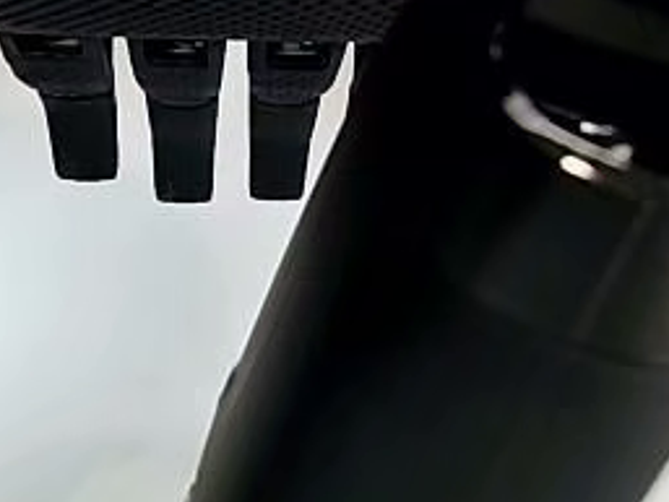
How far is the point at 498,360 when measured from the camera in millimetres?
58

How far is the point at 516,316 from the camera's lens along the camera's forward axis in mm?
57

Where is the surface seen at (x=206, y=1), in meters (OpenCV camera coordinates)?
(-0.014, -0.026, 0.081)

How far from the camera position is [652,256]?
5.4cm

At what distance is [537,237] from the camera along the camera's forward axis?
0.180 ft

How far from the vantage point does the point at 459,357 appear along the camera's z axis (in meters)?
0.06

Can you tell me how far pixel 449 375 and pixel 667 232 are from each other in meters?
0.02

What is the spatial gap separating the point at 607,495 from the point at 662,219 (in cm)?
2.3

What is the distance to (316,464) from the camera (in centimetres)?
6.5

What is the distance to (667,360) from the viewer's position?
0.189 feet

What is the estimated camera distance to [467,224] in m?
0.06

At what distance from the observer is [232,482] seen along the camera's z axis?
70 mm

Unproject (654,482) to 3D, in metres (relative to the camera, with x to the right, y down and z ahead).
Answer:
(0.025, 0.018, 0.066)

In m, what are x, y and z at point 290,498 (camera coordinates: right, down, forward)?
(-0.004, 0.020, 0.066)
